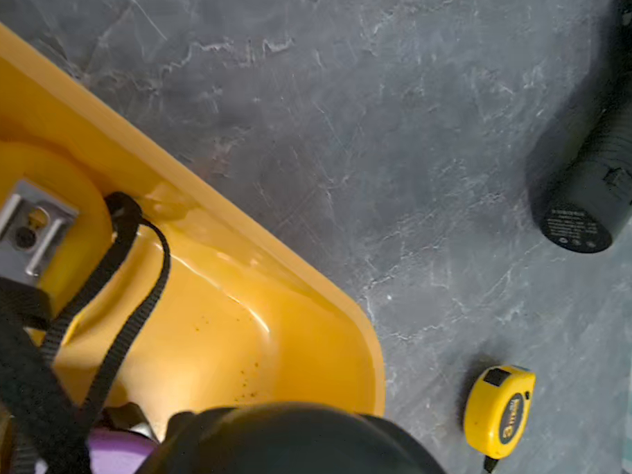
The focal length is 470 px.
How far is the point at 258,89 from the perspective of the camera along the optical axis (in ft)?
0.690

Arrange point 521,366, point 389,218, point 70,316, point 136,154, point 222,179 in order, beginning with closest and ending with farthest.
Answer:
1. point 136,154
2. point 70,316
3. point 222,179
4. point 389,218
5. point 521,366

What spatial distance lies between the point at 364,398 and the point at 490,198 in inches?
7.45

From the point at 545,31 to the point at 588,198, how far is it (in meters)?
0.109

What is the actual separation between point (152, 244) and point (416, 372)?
19.1cm

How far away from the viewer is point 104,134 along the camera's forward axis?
0.403 feet

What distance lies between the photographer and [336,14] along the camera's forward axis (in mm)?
232

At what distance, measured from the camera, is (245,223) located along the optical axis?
0.145m

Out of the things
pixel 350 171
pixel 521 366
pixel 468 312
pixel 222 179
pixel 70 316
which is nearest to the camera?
pixel 70 316

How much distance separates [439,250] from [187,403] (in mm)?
177

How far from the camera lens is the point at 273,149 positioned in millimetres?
218

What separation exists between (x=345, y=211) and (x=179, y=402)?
12.2cm

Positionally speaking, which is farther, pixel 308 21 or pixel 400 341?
pixel 400 341

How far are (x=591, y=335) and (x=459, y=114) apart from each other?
27.3cm

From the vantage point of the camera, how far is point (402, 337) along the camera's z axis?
0.944 feet

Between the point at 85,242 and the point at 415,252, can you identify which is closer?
the point at 85,242

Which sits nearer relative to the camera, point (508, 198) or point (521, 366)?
point (508, 198)

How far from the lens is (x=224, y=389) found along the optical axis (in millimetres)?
212

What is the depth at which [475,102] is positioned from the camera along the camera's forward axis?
1.002 feet

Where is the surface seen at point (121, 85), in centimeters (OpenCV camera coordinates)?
(-7.4, -5.3, 17.4)

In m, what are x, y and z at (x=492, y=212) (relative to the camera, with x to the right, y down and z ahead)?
(0.117, -0.014, 0.329)

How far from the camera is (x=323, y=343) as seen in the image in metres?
0.202

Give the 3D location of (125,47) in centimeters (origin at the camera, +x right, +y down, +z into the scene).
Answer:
(-7.2, -6.6, 17.4)
